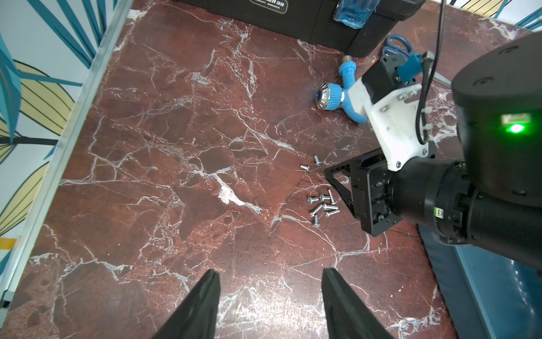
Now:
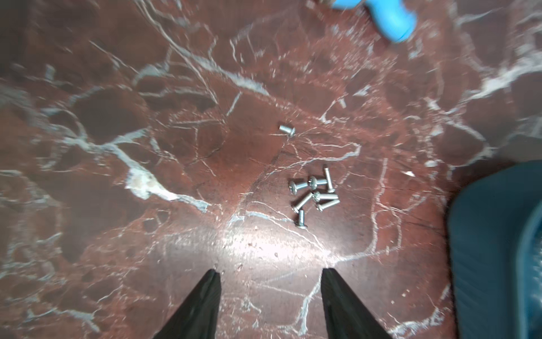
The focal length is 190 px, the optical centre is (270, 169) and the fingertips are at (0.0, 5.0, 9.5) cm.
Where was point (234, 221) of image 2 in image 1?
[275, 221]
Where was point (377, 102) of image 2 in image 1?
[355, 153]
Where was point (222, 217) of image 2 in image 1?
[268, 217]
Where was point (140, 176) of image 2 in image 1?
[226, 191]
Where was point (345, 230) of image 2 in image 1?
[346, 232]
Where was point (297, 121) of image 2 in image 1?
[310, 163]
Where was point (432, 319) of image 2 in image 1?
[430, 317]
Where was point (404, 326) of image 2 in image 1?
[406, 321]
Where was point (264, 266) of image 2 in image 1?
[294, 254]
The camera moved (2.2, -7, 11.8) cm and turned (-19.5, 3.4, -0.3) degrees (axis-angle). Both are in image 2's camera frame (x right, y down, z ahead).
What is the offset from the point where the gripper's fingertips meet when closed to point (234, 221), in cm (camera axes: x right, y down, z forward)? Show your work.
Same point in image 1: (275, 221)
Lens distortion: small
Without the rotation = (275, 221) rotated by (19.5, -3.4, 0.3) degrees = (264, 155)
Parallax in y = 155 − 221 = -66 px
Pixels from centre = 155 − 169 = -14 px
Depth = (focal length × move down − pixels from centre × move ahead) / parallax = (190 × (-7) − (-14) × 11.8) / (-66) = (-1330 − (-165.2)) / (-66) = -1164.8 / (-66) = 17.6 cm
Right of the camera ≈ -3.4 cm
Down from the camera ≈ 4.5 cm
Offset = (right, down, depth) − fingertips = (-3.4, 4.5, 17.6) − (0.0, 5.0, 9.5) = (-3.4, -0.5, 8.1) cm
Between the fingers? no
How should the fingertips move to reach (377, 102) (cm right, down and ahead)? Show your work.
Same point in image 1: (355, 153)
Lens distortion: small
Without the rotation = (355, 153) rotated by (19.5, -3.4, 0.3) degrees = (349, 85)
Parallax in x = 349 − 377 = -28 px
Pixels from centre = 349 − 270 = 79 px
Depth = (focal length × move right − pixels from centre × move ahead) / parallax = (190 × 2.2 − 79 × 11.8) / (-28) = (418 − 932.2) / (-28) = -514.2 / (-28) = 18.4 cm
Right of the camera ≈ 10.3 cm
Down from the camera ≈ -6.1 cm
Offset = (right, down, depth) − fingertips = (10.3, -6.1, 18.4) − (0.0, 5.0, 9.5) = (10.3, -11.1, 8.9) cm
Between the fingers? no
